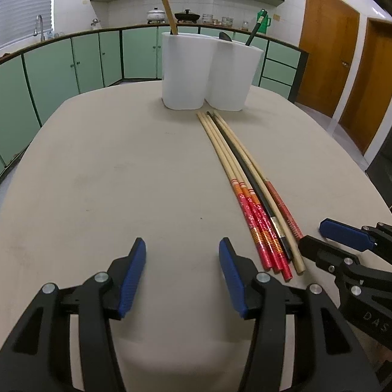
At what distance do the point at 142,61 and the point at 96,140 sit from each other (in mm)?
2141

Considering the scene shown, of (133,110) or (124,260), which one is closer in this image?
(124,260)

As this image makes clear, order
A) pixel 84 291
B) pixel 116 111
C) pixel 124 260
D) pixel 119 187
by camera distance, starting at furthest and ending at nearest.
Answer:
pixel 116 111 > pixel 119 187 > pixel 124 260 > pixel 84 291

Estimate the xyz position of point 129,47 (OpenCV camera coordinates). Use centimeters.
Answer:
(-72.5, -171.7, 152.0)

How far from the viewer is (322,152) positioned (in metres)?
0.24

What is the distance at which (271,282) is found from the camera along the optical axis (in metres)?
0.07

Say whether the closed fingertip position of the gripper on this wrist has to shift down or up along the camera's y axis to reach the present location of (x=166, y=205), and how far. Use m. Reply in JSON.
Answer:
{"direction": "up", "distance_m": 0.029}

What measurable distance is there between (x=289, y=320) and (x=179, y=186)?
13.9 centimetres

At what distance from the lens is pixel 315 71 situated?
167.4cm

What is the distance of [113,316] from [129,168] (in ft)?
0.45

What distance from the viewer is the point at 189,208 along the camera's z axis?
5.73 inches

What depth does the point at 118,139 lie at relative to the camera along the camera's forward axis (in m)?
0.20

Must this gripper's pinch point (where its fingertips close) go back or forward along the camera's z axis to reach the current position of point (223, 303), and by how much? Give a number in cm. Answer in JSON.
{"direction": "back", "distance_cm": 2.8}

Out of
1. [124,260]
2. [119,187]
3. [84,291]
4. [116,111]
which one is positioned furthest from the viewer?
[116,111]

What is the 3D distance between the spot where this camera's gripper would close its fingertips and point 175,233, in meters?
0.01

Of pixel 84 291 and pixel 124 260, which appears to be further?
pixel 124 260

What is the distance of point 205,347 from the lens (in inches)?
3.22

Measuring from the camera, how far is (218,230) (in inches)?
5.35

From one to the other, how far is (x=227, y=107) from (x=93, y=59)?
1.76 m

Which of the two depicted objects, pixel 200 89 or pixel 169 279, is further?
pixel 200 89

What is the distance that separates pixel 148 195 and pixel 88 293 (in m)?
0.10

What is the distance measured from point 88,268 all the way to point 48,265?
0.04 m

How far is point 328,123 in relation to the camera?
1.83 metres

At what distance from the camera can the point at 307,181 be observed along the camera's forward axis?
0.19m

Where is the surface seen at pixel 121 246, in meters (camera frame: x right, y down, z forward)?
(-0.051, 0.035, 0.119)

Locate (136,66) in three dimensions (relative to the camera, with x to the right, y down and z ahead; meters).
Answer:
(-0.669, -1.535, 1.718)

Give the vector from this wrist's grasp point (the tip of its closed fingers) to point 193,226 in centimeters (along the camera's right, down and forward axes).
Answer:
(0.8, -1.4, 0.6)
